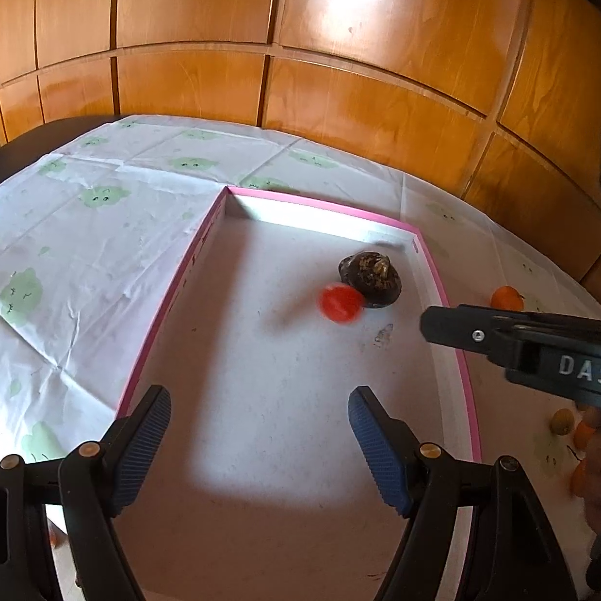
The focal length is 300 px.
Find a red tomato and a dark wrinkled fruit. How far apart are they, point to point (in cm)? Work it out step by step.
Red tomato: pixel (340, 301), depth: about 18.9 cm
Dark wrinkled fruit: pixel (370, 271), depth: about 20.2 cm
Offset in the image plane: about 3.5 cm
Depth offset = 20.2 - 18.9 = 1.3 cm
Straight-line distance = sqrt(offset in the image plane^2 + depth offset^2) = sqrt(3.5^2 + 1.3^2) = 3.7 cm
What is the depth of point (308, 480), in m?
0.13
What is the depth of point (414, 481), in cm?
6.2
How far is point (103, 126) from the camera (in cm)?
45.9
